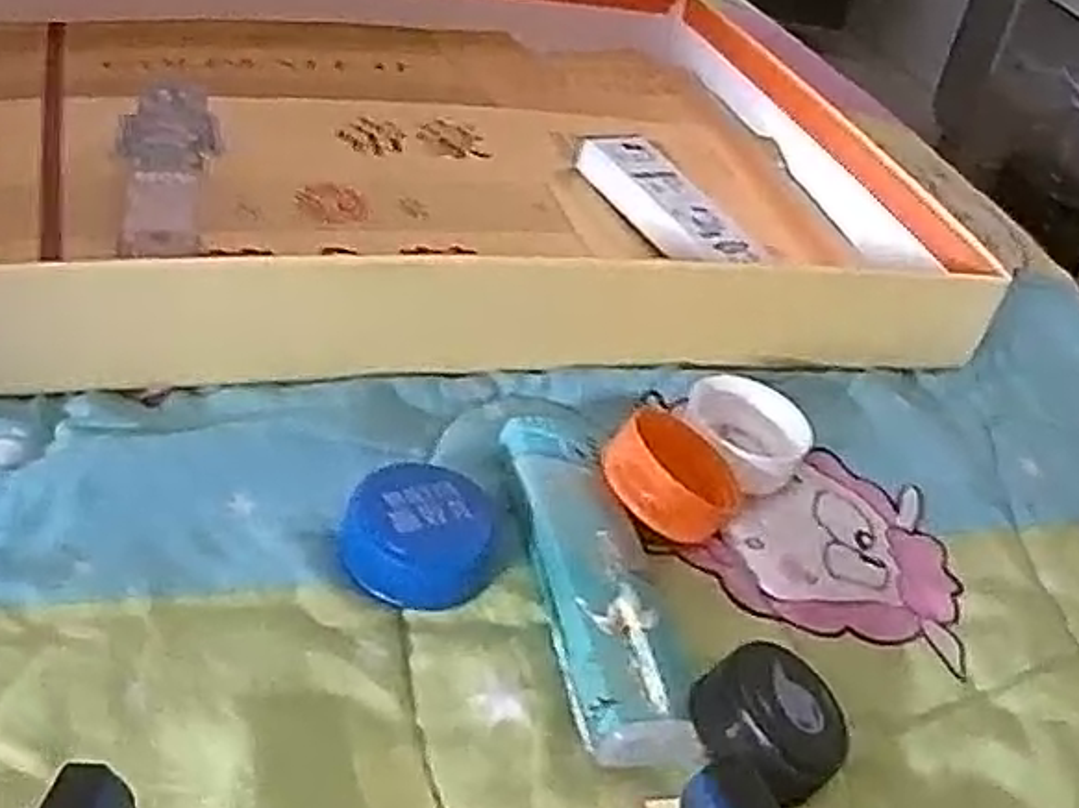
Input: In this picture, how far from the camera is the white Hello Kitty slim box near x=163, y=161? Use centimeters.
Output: Approximately 27.7 centimeters.
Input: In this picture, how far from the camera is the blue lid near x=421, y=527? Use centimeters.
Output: Approximately 21.1 centimeters.
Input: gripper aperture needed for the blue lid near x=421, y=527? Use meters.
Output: Approximately 0.029 meters.
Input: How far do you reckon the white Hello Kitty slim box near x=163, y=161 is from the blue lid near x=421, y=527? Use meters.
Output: Approximately 0.130 meters.
